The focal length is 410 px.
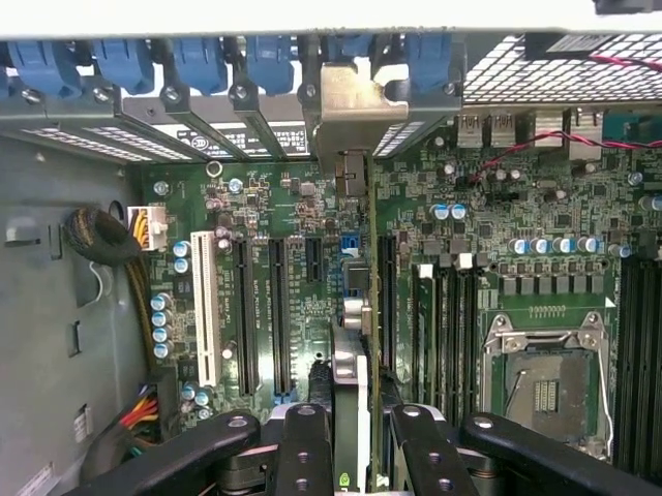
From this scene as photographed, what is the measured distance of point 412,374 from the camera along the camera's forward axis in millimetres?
238

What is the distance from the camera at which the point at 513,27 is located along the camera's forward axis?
79 mm

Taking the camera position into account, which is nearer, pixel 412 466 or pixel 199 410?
pixel 412 466

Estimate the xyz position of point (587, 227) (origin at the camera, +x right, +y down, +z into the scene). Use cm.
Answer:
(14.9, -1.4, 23.5)

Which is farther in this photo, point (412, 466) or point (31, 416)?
point (31, 416)

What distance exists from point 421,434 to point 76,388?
6.11 inches

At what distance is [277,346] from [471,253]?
0.120 metres

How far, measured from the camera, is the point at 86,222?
168 mm

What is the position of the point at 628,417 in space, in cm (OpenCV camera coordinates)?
(18.1, 10.0, 24.4)

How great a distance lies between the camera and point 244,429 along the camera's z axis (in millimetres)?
95

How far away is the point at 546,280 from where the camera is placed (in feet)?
0.754

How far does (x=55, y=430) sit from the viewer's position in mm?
160

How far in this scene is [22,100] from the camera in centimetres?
11.7

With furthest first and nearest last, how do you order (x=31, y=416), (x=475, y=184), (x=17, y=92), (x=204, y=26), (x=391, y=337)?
(x=391, y=337) → (x=475, y=184) → (x=31, y=416) → (x=17, y=92) → (x=204, y=26)

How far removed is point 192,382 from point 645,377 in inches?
10.60

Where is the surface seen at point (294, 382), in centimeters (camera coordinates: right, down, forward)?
(-2.1, 7.6, 23.8)

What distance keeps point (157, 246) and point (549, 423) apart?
24.9cm

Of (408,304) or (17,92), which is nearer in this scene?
(17,92)

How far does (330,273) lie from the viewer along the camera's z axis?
23.4 cm

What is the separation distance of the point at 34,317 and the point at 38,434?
0.144 feet

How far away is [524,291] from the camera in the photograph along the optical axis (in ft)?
0.754

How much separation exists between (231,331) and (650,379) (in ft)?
0.827

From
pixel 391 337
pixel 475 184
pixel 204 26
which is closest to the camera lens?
pixel 204 26
